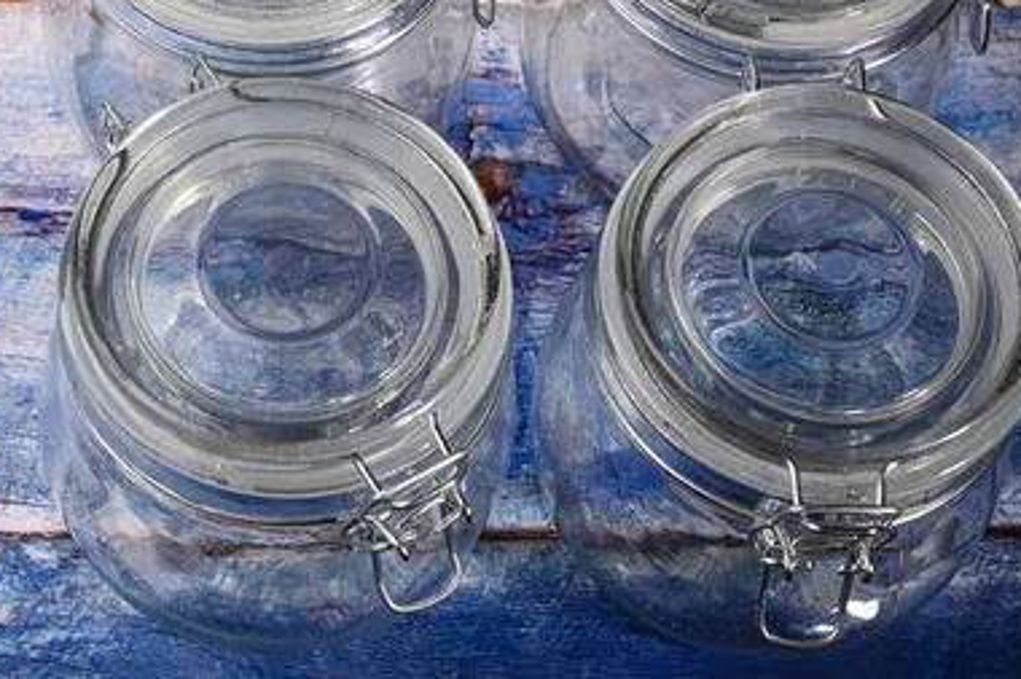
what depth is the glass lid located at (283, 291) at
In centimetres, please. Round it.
69

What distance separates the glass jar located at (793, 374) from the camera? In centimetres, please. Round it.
68

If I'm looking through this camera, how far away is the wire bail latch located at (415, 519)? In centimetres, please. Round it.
68

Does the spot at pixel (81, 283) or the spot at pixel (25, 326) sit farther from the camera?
spot at pixel (25, 326)

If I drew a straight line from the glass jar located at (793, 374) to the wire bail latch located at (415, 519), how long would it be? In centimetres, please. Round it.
9

